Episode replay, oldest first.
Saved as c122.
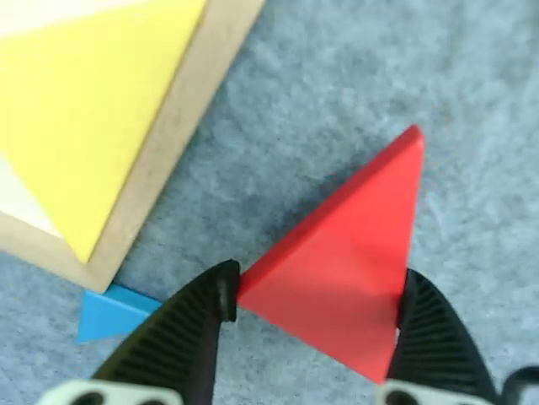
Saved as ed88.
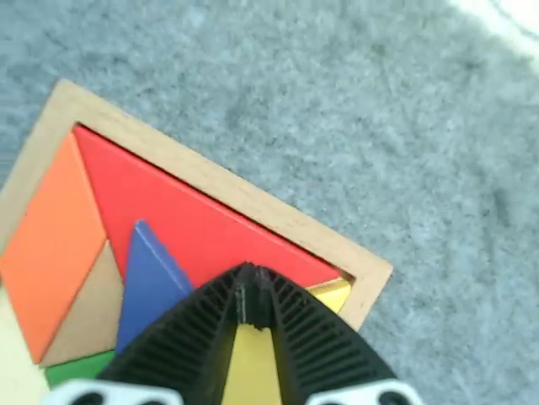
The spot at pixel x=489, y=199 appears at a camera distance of 5.3 in.
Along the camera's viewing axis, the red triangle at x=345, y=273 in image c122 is 4.0 in out.
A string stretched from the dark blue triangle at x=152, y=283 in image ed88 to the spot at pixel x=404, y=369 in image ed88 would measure 3.6 in.
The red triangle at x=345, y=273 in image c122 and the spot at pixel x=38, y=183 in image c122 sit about 3.5 in from each other.
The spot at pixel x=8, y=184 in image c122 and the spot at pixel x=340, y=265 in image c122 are 4.1 in apart.
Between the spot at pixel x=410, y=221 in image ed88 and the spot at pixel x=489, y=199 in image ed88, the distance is 1.1 in.
